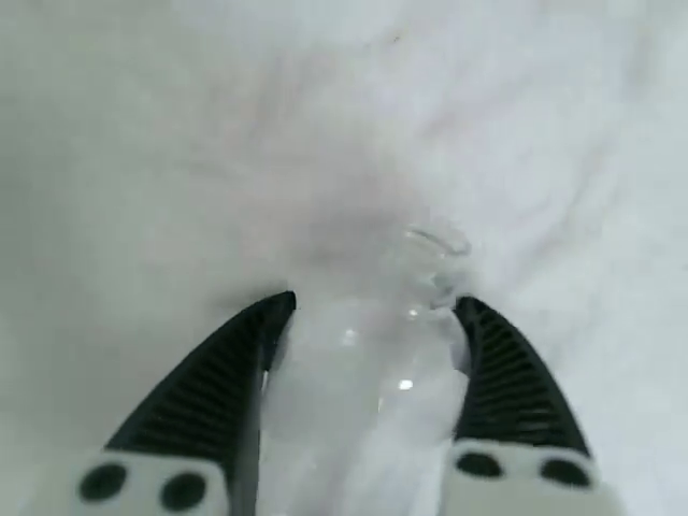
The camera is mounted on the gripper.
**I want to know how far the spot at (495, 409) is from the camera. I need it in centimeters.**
9.2 cm.

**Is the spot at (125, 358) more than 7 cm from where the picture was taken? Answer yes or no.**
Yes.

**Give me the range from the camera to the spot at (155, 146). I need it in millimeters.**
111 mm.

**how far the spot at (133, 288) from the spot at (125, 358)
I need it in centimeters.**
2.3 cm.

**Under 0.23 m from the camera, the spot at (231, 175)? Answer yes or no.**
Yes.

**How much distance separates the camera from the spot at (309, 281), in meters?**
0.130 m.

